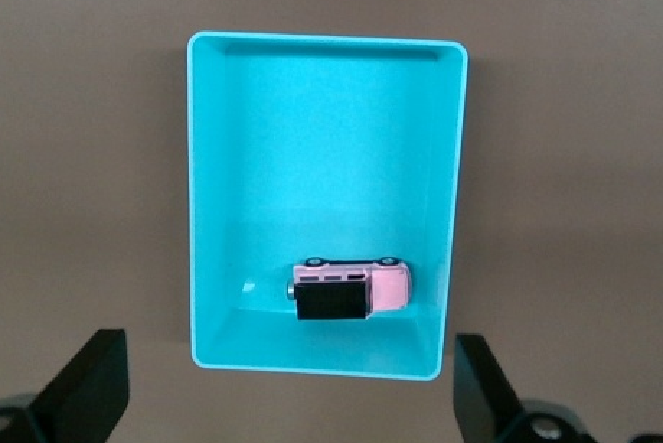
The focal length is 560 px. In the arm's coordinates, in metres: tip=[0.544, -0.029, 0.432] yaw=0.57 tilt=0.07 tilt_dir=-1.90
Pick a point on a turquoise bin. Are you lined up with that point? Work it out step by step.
Turquoise bin: pixel (323, 139)
Going straight down, the gripper lands at: (339, 136)
Error right in the picture ≈ -0.017 m
Error up in the picture ≈ -0.003 m
Picture right, in the arm's axes = (cos(yaw), sin(yaw)) = (cos(0.57), sin(0.57)) = (0.842, 0.540)
Picture up, in the arm's axes = (-sin(yaw), cos(yaw)) = (-0.540, 0.842)
Move = error right × picture right + error up × picture up = -0.017 × (0.842, 0.540) + (-0.003) × (-0.540, 0.842) = (-0.013, -0.012) m
New position = tip + move = (0.544, -0.029) + (-0.013, -0.012) = (0.531, -0.041) m
Length of the move = √((-0.013)² + (-0.012)²) = 0.018 m
Lined up (within 0.02 m)? 0.018 < 0.02, so yes
